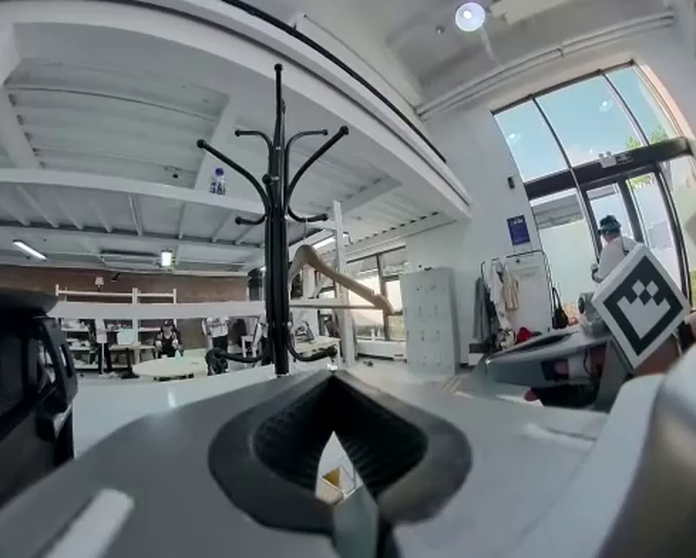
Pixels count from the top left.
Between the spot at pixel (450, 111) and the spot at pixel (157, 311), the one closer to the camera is the spot at pixel (157, 311).
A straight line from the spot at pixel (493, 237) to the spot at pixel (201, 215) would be 3.86 m long.
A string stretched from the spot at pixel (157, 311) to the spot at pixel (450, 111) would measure 5.14 m.
